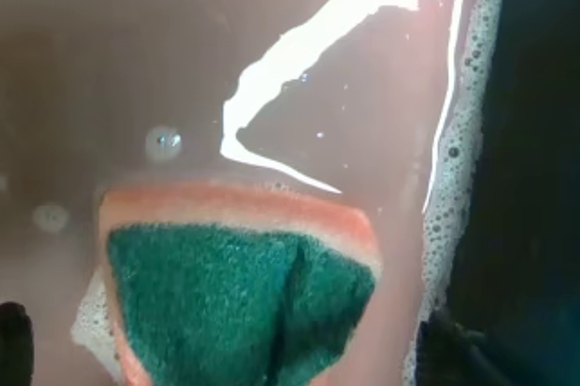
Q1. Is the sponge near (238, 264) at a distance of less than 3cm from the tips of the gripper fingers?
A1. Yep.

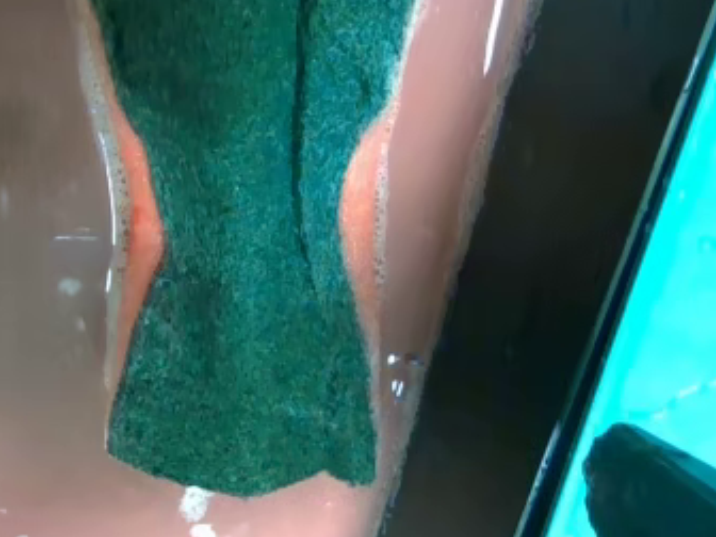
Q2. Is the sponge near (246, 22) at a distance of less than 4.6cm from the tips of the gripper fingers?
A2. Nope.

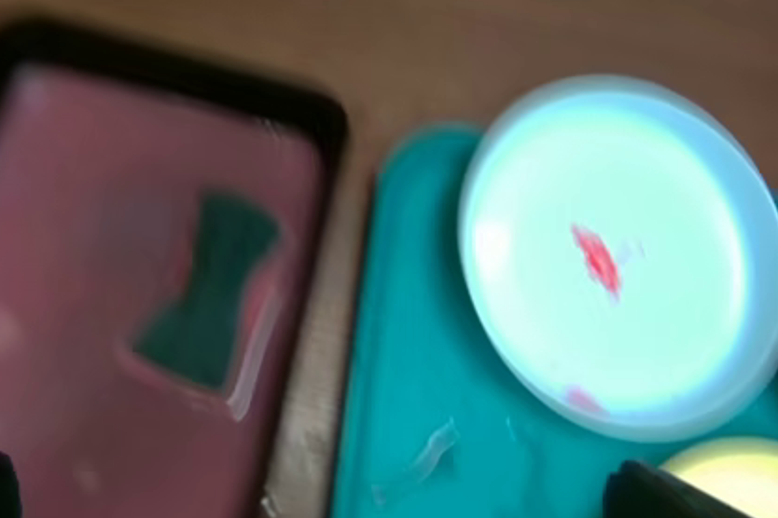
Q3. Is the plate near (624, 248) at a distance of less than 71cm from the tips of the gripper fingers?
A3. Yep.

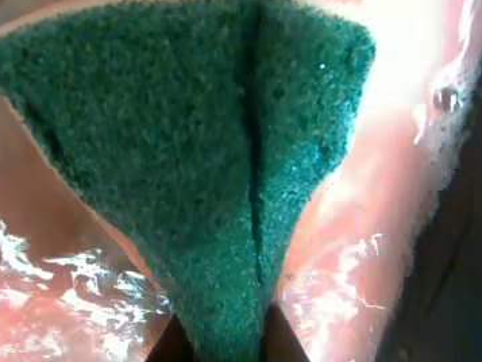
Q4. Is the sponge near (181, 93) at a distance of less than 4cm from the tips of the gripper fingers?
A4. Nope.

